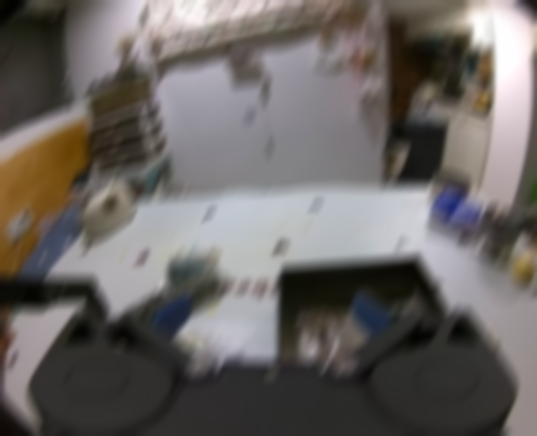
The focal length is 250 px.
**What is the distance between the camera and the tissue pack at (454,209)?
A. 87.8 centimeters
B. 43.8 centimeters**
B. 43.8 centimeters

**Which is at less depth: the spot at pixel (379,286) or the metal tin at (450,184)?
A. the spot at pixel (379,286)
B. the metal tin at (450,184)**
A. the spot at pixel (379,286)

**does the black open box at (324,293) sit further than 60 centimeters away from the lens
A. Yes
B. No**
B. No

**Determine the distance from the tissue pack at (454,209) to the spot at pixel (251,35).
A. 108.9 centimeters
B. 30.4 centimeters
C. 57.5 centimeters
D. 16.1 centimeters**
A. 108.9 centimeters

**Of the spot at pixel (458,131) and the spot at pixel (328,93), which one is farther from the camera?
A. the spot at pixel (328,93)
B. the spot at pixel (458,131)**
B. the spot at pixel (458,131)

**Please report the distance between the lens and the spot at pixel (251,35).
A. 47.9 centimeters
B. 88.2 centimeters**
B. 88.2 centimeters

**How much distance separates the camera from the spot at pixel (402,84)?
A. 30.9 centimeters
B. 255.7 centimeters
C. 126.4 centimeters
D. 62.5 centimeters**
B. 255.7 centimeters

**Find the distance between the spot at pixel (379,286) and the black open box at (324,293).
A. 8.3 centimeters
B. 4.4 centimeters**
A. 8.3 centimeters

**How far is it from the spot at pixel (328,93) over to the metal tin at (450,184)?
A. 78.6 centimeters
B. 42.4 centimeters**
A. 78.6 centimeters

